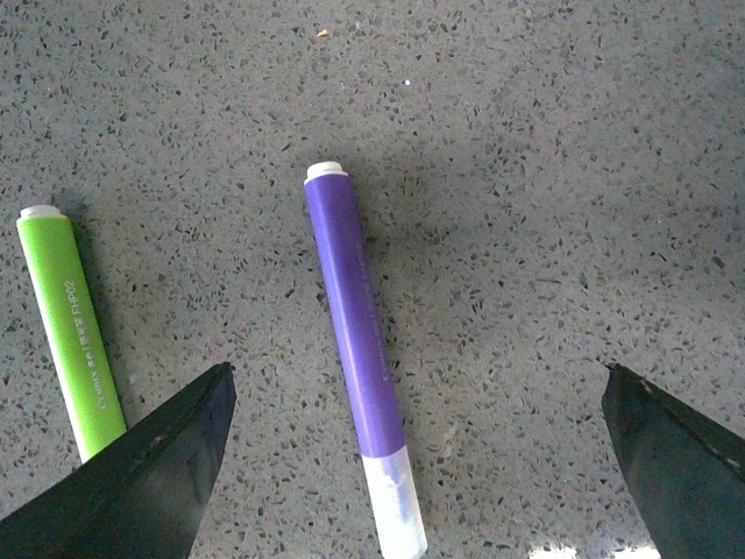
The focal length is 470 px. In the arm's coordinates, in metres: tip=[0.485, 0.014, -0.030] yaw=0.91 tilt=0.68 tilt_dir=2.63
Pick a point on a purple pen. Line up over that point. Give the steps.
Purple pen: at (340, 238)
Going straight down, the gripper lands at: (415, 374)
Gap right in the picture ≈ -0.024 m
Gap up in the picture ≈ 0.042 m
Picture right, in the arm's axes = (cos(yaw), sin(yaw)) = (cos(0.91), sin(0.91)) = (0.614, 0.790)
Picture up, in the arm's axes = (-sin(yaw), cos(yaw)) = (-0.790, 0.614)
Move = gap right × picture right + gap up × picture up = -0.024 × (0.614, 0.790) + 0.042 × (-0.790, 0.614) = (-0.048, 0.007) m
Target = tip + move = (0.485, 0.014) + (-0.048, 0.007) = (0.437, 0.021) m
Distance to move = √((-0.048)² + 0.007²) = 0.049 m
Lined up before the move (within 0.02 m)? 0.049 ≥ 0.02, so no
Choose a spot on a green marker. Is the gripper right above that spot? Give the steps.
Green marker: at (48, 239)
Going straight down, the gripper lands at: (415, 374)
Gap right in the picture ≈ -0.126 m
Gap up in the picture ≈ 0.043 m
Picture right, in the arm's axes = (cos(yaw), sin(yaw)) = (cos(0.91), sin(0.91)) = (0.614, 0.790)
Picture up, in the arm's axes = (-sin(yaw), cos(yaw)) = (-0.790, 0.614)
Move = gap right × picture right + gap up × picture up = -0.126 × (0.614, 0.790) + 0.043 × (-0.790, 0.614) = (-0.111, -0.073) m
Target = tip + move = (0.485, 0.014) + (-0.111, -0.073) = (0.374, -0.059) m
Distance to move = √((-0.111)² + (-0.073)²) = 0.133 m
Lined up (within 0.02 m)? 0.133 ≥ 0.02, so no
